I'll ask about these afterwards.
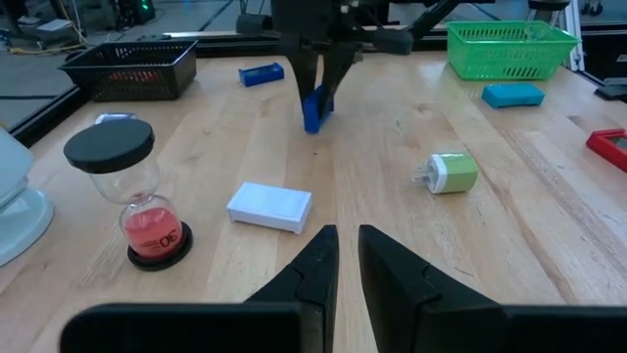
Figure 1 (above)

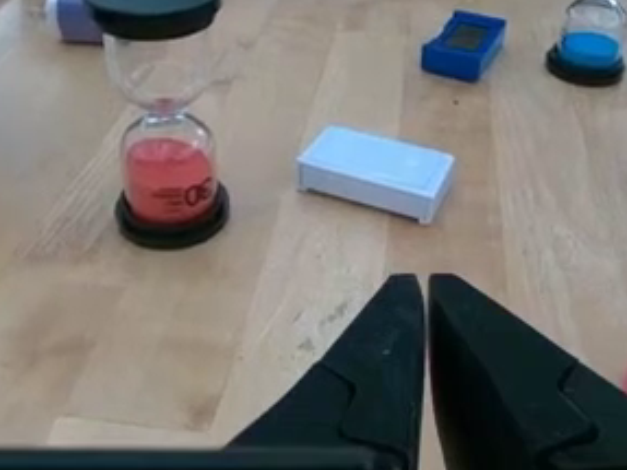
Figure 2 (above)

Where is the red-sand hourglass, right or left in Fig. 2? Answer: left
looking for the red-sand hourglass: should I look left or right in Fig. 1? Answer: left
